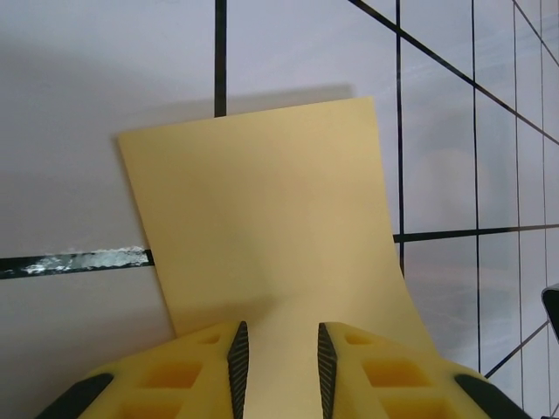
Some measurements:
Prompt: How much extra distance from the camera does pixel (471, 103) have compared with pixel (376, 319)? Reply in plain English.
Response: It's 79 mm deeper.

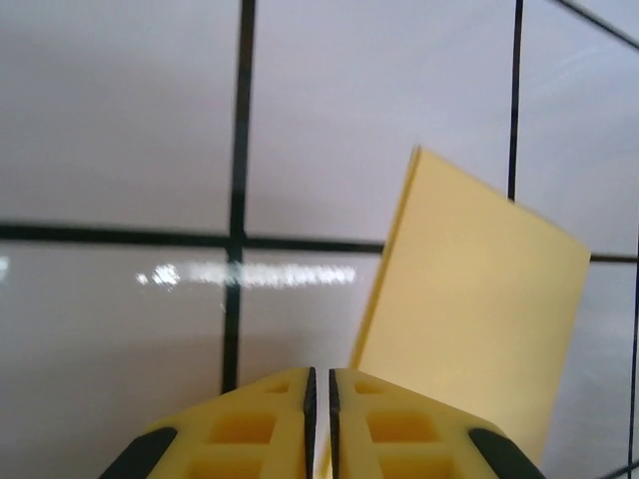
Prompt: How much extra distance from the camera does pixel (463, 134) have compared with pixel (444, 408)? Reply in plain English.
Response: It's 58 mm deeper.

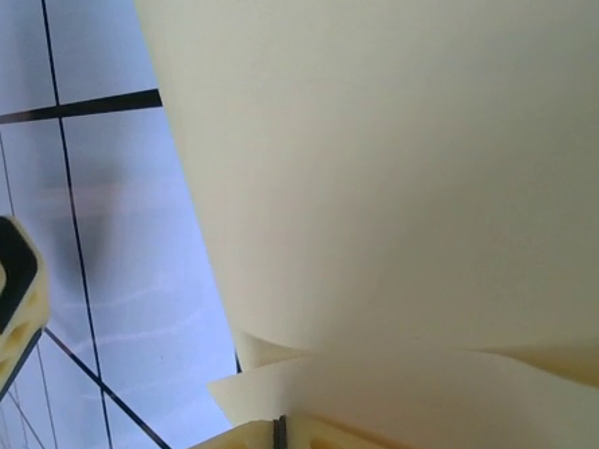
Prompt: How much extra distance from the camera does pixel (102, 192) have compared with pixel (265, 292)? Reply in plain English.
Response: It's 58 mm deeper.

